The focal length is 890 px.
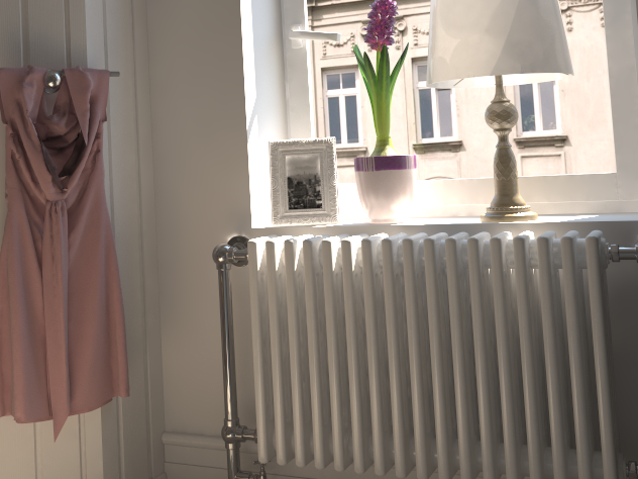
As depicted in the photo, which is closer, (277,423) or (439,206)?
(277,423)

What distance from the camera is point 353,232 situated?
2.22 m

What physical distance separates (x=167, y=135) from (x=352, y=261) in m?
0.67

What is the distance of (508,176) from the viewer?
2.13 meters

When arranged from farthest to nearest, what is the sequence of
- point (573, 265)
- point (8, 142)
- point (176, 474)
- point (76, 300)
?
1. point (176, 474)
2. point (76, 300)
3. point (8, 142)
4. point (573, 265)

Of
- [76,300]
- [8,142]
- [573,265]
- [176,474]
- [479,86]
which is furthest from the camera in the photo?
[176,474]

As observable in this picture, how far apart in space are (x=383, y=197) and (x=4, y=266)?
0.91 m

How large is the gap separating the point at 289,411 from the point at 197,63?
0.91 meters

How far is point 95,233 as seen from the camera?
7.03ft

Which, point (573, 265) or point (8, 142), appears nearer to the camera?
point (573, 265)

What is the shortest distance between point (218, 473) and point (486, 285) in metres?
0.90

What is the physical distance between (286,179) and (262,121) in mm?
185

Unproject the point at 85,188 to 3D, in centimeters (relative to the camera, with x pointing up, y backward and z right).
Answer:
(12, -214, -57)

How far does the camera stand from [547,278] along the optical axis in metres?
1.90

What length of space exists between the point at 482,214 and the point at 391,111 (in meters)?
0.42

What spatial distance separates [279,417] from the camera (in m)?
2.16

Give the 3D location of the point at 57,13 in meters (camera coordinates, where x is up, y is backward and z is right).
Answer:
(0.55, -2.09, -0.64)

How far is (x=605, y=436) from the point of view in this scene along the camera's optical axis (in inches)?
74.6

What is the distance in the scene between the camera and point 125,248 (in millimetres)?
2291

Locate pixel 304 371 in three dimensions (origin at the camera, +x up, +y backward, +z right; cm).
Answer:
(-30, -217, -4)

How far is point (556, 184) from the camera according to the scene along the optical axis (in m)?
2.27

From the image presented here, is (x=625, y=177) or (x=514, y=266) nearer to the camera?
(x=514, y=266)

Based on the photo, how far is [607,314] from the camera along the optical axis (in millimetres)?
1947
